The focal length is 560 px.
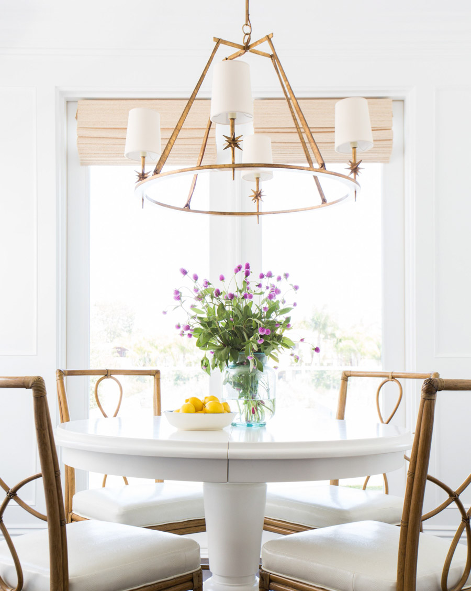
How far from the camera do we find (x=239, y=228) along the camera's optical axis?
10.2ft

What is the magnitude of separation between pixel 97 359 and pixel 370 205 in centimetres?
177

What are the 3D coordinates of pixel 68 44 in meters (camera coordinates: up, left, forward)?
(1.35, 0.90, 3.00)

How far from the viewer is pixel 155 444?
136 cm

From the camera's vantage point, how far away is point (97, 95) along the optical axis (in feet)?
10.0

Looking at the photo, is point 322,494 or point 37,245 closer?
point 322,494

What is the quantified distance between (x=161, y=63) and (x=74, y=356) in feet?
5.49

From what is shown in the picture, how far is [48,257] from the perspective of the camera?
2979mm

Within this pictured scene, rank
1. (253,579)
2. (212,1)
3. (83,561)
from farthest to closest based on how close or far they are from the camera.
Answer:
(212,1), (253,579), (83,561)

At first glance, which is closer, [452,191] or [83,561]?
[83,561]

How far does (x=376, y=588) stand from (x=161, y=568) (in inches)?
19.9

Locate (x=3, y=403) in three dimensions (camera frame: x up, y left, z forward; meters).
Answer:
(-0.57, 1.22, 2.93)

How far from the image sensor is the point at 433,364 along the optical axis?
295cm

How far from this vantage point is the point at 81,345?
3092mm

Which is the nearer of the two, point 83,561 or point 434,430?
point 83,561

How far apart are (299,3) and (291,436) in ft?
7.93

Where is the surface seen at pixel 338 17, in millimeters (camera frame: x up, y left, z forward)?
(1488, -551, 2984)

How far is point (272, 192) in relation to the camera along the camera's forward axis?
125 inches

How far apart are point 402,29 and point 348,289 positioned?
1.43 meters

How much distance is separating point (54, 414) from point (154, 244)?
107cm

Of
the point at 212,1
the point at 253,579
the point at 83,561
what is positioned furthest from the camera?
the point at 212,1

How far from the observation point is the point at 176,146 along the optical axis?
3.03 m

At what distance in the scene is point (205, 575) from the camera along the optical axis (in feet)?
8.51
